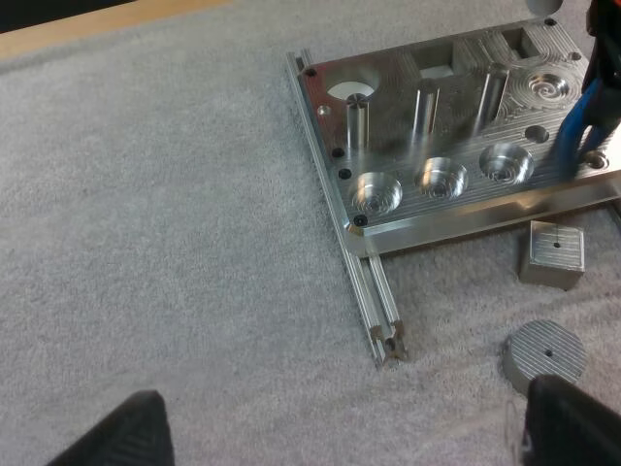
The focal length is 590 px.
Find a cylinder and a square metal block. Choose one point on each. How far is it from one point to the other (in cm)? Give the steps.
Cylinder: pixel (356, 101), depth ≈ 43.6 cm
Square metal block: pixel (553, 262), depth ≈ 43.6 cm
Offset in the image plane ≈ 18.7 cm
Depth offset = 43.6 − 43.6 = 0.0 cm
Distance = √(offset in the image plane² + depth offset²) = √(18.7² + 0.0²) = 18.7 cm
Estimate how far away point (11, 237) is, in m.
0.51
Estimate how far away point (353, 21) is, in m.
0.64
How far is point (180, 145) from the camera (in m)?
0.56
